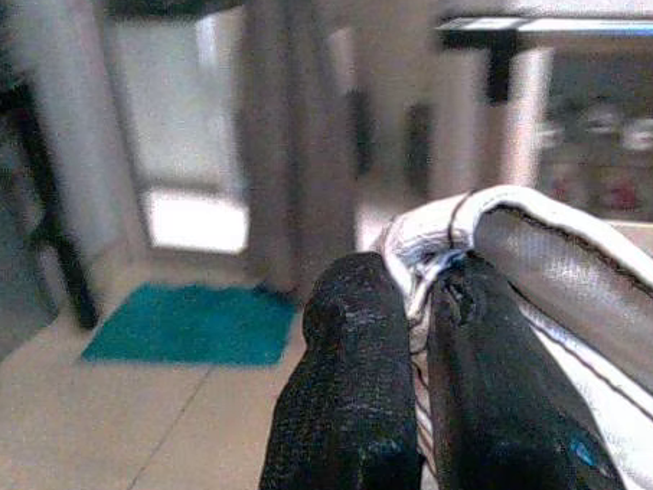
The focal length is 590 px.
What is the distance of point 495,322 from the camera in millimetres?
74

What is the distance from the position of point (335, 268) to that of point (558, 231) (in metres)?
0.036

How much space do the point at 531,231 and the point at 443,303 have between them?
0.066 ft

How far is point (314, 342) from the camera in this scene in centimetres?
7.2

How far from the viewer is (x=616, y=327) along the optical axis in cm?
9.0

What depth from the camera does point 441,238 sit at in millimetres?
88

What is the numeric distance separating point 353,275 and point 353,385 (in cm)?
2.2

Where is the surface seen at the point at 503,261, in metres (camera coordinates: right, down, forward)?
(0.028, 0.003, 0.091)

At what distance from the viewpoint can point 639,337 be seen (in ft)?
0.294

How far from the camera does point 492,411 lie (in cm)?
6.2

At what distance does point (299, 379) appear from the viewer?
0.224 feet

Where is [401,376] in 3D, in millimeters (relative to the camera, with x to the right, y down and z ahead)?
(8, 15, 64)

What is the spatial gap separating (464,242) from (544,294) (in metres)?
0.017

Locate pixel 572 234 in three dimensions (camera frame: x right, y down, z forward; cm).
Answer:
(3.9, -0.2, 8.9)

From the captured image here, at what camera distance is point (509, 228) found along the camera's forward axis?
0.091 metres

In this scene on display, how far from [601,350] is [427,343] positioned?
1.15 inches

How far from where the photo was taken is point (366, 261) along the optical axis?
0.281 ft
